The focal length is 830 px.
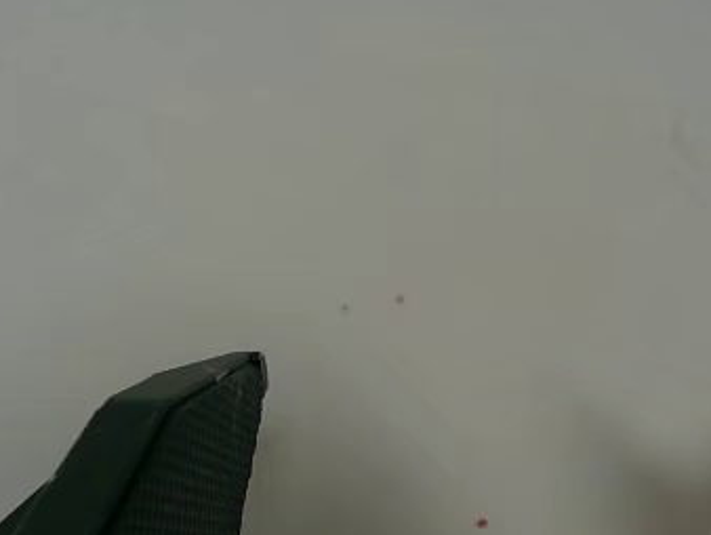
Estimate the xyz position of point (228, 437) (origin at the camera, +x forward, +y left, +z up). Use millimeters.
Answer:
(92, 14, -19)

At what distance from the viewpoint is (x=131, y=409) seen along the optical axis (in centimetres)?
7.9

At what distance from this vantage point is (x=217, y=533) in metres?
0.085

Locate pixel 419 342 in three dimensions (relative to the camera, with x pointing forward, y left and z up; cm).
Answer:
(16.7, -1.3, -1.5)

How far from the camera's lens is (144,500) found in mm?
70

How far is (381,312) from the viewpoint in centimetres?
17.2

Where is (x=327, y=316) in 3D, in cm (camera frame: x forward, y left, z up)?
(16.8, 0.5, -1.0)

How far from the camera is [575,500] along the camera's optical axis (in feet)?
0.469

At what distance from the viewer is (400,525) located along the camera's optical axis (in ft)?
0.438

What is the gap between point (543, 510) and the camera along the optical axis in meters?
0.141

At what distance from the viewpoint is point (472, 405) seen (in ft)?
0.513

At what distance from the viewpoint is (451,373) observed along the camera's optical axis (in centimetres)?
16.2

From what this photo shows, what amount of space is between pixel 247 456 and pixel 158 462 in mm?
26
